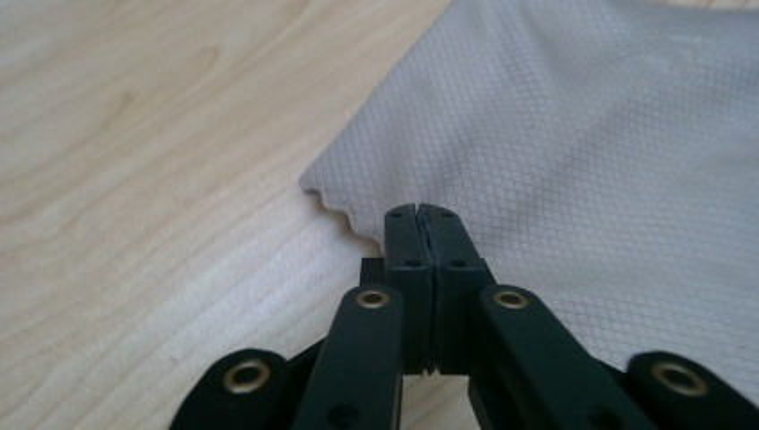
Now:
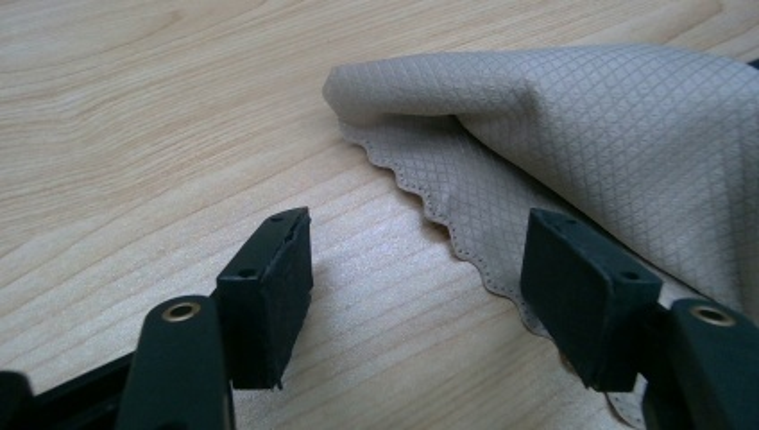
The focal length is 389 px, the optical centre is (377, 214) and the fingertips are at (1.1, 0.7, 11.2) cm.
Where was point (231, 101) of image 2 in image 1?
[203, 190]
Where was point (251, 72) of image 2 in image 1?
[215, 153]
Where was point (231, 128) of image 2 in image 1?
[209, 221]
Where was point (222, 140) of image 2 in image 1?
[203, 236]
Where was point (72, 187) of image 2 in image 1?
[75, 310]
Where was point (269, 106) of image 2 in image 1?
[240, 190]
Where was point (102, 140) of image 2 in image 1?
[91, 255]
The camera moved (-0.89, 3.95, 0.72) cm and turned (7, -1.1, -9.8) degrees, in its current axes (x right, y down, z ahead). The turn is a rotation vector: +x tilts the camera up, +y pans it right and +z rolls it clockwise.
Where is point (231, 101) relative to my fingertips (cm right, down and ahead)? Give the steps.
Same point in image 1: (203, 190)
Lens distortion: small
Without the rotation = (203, 190) rotated by (-7, 1.1, 9.8) degrees = (215, 209)
Parallax in y = 209 - 101 = 108 px
Pixels from centre = 209 - 214 = -5 px
Depth = (focal length * move down - pixels from centre * move ahead) / parallax = (389 * 3.95 - (-5) * 0.72) / 108 = (1536.55 - (-3.6)) / 108 = 1540.15 / 108 = 14.3 cm
Right of the camera = (x - centre x) * depth / focal length = (231 - 377) * 14.3 / 389 = -5.4 cm
Down from the camera = (y - centre y) * depth / focal length = (101 - 214) * 14.3 / 389 = -4.2 cm
From the fingertips = (right, down, depth) - fingertips = (-5.4, -4.2, 14.3) - (1.1, 0.7, 11.2) = (-6.5, -4.9, 3.1) cm
Between the fingers? no
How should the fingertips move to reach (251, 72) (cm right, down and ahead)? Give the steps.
Same point in image 1: (215, 153)
Lens distortion: small
Without the rotation = (215, 153) rotated by (-7, 1.1, 9.8) degrees = (235, 176)
Parallax in y = 176 - 72 = 104 px
Pixels from centre = 176 - 214 = -38 px
Depth = (focal length * move down - pixels from centre * move ahead) / parallax = (389 * 3.95 - (-38) * 0.72) / 104 = (1536.55 - (-27.36)) / 104 = 1563.91 / 104 = 15.0 cm
Right of the camera = (x - centre x) * depth / focal length = (251 - 377) * 15.0 / 389 = -4.9 cm
Down from the camera = (y - centre y) * depth / focal length = (72 - 214) * 15.0 / 389 = -5.5 cm
From the fingertips = (right, down, depth) - fingertips = (-4.9, -5.5, 15.0) - (1.1, 0.7, 11.2) = (-6.0, -6.2, 3.8) cm
Between the fingers? no
